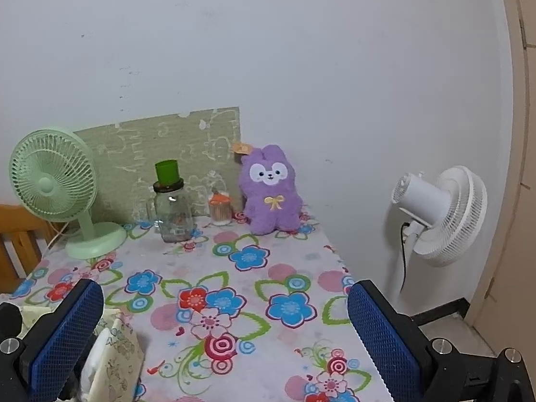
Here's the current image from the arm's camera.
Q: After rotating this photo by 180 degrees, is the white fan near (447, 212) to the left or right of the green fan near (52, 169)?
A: left
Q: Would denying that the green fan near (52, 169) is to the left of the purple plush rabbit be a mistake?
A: yes
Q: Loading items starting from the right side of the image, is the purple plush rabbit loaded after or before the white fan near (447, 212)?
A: after
